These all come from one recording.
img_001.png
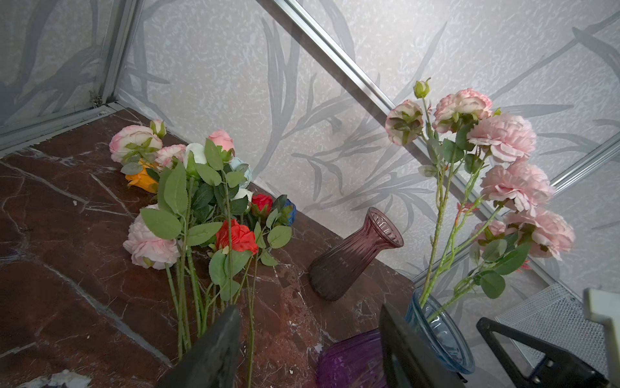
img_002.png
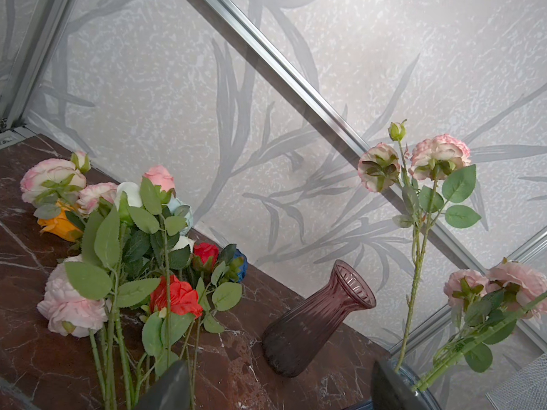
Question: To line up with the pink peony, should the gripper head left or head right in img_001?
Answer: Right.

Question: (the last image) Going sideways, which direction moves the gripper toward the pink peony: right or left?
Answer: Left.

